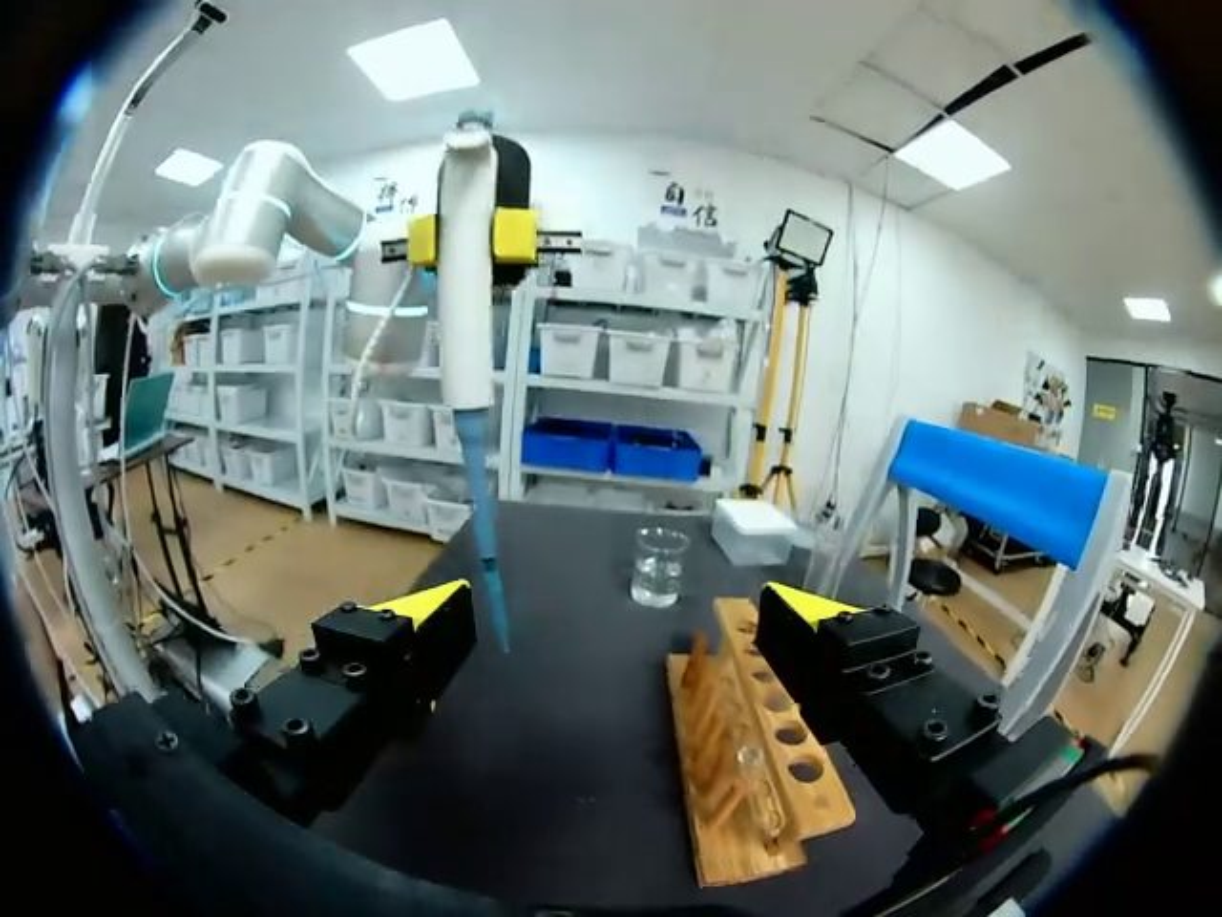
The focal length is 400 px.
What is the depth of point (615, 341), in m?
1.730
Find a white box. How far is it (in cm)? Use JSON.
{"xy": [638, 352], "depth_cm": 174.8}
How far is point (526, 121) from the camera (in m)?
1.942
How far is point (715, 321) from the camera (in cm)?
211.4
